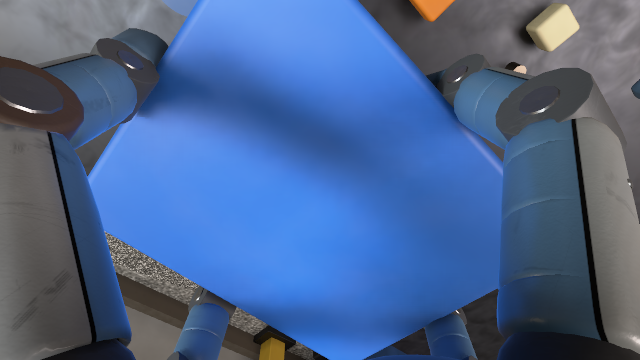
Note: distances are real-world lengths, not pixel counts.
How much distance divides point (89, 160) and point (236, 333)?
204.3 cm

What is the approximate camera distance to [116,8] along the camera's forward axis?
1.565 ft

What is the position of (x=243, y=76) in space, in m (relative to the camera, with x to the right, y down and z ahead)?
(-0.026, -0.036, 0.111)

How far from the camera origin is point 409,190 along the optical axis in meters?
0.132

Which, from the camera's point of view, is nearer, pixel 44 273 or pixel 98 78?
pixel 44 273

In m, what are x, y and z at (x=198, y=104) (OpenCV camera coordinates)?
(-0.044, -0.027, 0.117)

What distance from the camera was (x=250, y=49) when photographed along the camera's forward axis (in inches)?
4.18

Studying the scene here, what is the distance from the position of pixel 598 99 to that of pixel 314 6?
3.05 inches

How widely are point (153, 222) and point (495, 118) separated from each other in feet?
0.465

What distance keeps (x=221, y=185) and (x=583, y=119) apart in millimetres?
119

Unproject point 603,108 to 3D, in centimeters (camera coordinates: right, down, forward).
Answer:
(6.3, -1.6, 7.2)

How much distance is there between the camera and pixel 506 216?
0.070 meters

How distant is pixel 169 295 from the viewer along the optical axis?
2.124 metres

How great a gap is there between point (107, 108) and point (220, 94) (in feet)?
0.119

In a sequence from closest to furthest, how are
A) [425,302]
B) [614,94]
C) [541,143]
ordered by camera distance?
1. [541,143]
2. [425,302]
3. [614,94]

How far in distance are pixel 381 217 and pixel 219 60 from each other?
0.088 m

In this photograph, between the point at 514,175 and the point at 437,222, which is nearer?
the point at 514,175

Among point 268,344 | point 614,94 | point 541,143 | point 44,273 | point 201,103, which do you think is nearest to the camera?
point 44,273

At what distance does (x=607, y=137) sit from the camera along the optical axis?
6.7cm

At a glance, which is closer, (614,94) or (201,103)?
(201,103)

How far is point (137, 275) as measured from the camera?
2.012 meters

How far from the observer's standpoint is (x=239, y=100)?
0.379ft

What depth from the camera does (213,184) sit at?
0.441 ft
